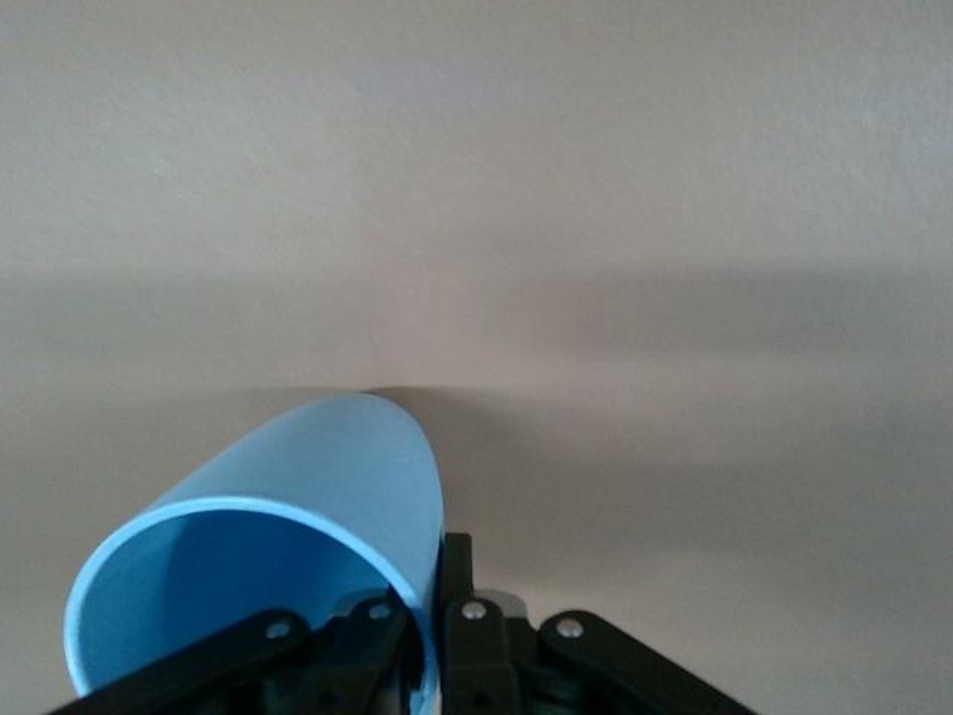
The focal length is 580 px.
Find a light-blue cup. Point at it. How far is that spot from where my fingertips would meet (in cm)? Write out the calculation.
Where the fingertips would meet: at (442, 569), depth ≈ 16.4 cm
Light-blue cup: at (319, 510), depth ≈ 10.9 cm
Forward = object depth - fingertip depth = 10.9 - 16.4 = -5.5 cm
Right of the fingertips ≈ -2.0 cm
Down from the fingertips ≈ -3.1 cm
Total distance = sqrt(forward^2 + right^2 + down^2) = sqrt((-5.5)^2 + (-2.0)^2 + (-3.1)^2) = 6.6 cm
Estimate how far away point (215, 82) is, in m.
0.20
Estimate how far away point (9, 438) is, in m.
0.24
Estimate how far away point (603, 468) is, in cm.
22.6
